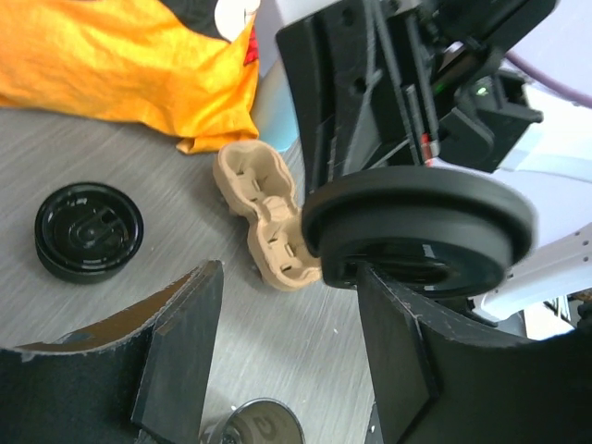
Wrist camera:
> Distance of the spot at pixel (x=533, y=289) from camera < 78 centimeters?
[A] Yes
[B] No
A
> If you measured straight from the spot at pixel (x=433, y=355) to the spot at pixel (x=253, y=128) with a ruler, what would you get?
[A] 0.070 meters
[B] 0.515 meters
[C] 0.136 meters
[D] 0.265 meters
B
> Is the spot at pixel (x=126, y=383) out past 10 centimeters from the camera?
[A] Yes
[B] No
B
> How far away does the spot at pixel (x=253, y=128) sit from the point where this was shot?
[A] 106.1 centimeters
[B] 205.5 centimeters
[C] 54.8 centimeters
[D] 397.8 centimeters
C
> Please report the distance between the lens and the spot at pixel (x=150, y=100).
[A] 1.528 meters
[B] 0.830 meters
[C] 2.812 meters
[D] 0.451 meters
D
